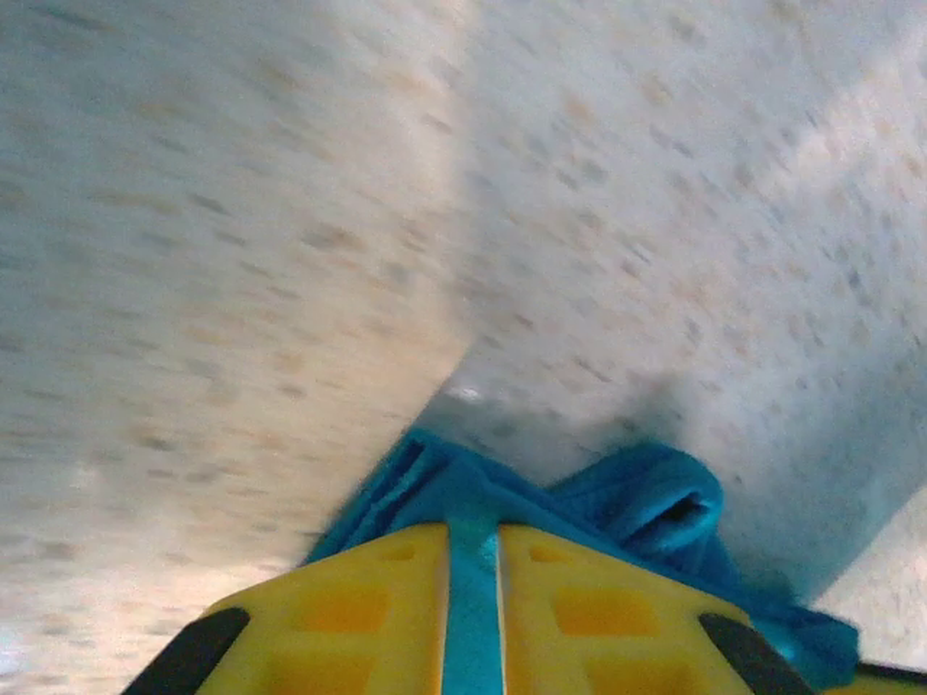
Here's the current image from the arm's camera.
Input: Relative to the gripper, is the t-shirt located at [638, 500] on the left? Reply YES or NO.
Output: NO
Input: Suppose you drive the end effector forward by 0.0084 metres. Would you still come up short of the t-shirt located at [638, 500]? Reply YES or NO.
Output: YES
